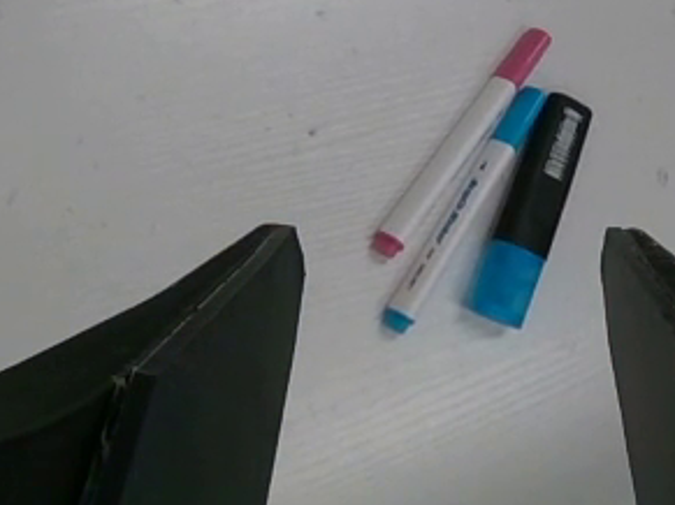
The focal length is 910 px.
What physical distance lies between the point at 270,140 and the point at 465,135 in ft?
0.278

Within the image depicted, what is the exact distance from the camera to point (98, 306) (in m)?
0.348

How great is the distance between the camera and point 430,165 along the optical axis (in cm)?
38.5

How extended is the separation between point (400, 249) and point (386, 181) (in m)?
0.029

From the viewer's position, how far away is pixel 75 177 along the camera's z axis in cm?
34.2

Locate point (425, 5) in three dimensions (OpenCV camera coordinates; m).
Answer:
(0.037, -0.106, 0.381)

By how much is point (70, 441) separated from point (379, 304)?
1.015 feet

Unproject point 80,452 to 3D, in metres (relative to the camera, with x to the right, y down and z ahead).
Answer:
(-0.020, 0.015, 0.078)

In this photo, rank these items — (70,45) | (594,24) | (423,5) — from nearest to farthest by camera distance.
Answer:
(70,45) → (423,5) → (594,24)

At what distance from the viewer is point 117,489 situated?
8.5cm

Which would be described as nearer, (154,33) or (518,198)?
(154,33)

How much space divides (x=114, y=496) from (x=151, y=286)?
0.897ft

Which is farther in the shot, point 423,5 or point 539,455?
point 539,455

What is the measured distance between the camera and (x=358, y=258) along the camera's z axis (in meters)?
0.378

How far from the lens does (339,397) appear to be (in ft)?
1.246

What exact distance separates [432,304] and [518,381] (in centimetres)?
5.5

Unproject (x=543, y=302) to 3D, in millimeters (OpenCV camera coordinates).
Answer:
(94, 23, 408)

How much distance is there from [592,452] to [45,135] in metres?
0.272

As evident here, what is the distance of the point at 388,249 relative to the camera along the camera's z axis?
379 mm

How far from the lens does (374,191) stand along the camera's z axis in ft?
1.243

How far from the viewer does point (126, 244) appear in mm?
350

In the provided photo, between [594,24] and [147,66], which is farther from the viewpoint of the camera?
[594,24]

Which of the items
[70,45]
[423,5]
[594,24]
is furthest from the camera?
[594,24]
